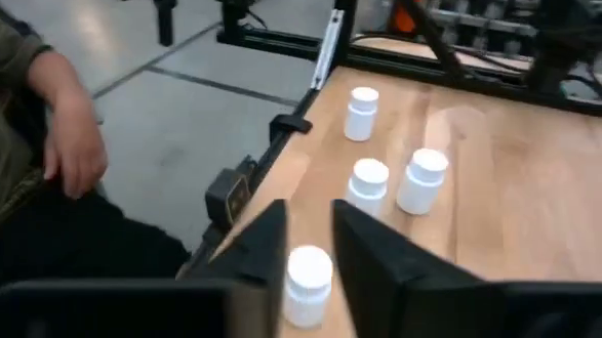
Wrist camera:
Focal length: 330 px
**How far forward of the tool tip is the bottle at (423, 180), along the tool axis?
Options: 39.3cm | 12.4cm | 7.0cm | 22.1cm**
22.1cm

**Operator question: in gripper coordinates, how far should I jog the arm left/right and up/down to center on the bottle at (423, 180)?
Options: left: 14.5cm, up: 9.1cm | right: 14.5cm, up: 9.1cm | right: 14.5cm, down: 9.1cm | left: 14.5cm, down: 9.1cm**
right: 14.5cm, down: 9.1cm

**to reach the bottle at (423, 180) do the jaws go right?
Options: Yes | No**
Yes

